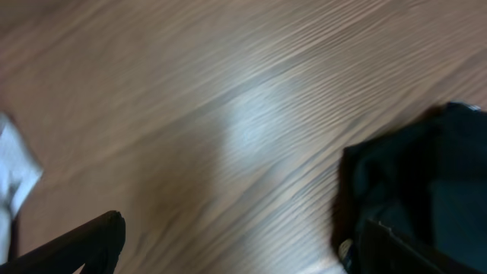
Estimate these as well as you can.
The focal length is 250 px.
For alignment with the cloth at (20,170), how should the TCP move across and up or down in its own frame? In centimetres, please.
The gripper should go 22.0 centimetres left and 6.4 centimetres down.
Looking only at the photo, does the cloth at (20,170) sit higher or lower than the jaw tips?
In the photo, the cloth at (20,170) appears higher than the jaw tips.
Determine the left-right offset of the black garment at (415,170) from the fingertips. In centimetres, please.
15.6 centimetres right, roughly.
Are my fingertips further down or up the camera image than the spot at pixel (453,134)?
In the camera image, the fingertips appear further down.
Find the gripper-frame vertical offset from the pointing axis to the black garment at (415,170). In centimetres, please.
Move 5.3 centimetres down.
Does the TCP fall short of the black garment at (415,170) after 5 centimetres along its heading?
yes
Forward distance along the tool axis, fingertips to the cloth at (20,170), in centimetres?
13.1 centimetres forward.
